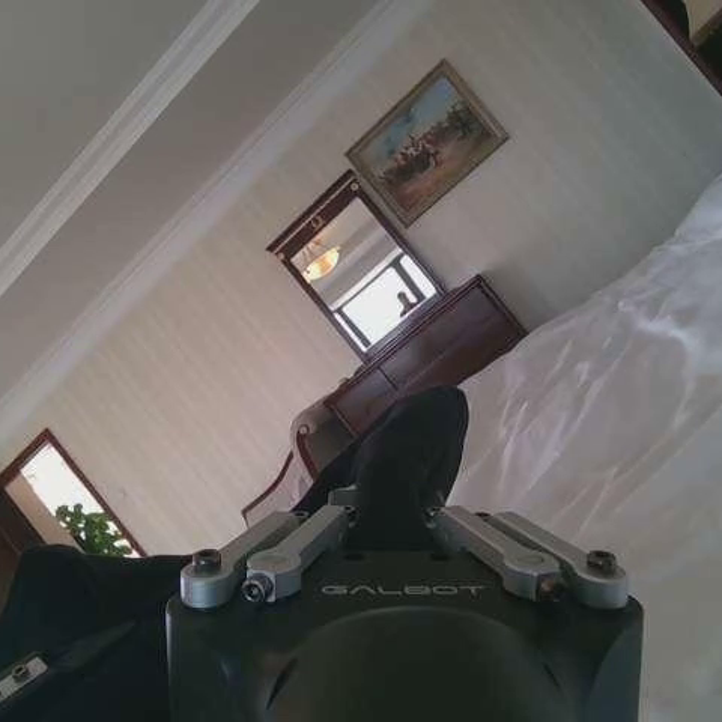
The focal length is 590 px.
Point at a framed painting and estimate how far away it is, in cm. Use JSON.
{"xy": [429, 142], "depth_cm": 351.5}
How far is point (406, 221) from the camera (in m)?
3.62
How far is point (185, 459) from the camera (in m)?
4.26
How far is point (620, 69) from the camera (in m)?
3.21
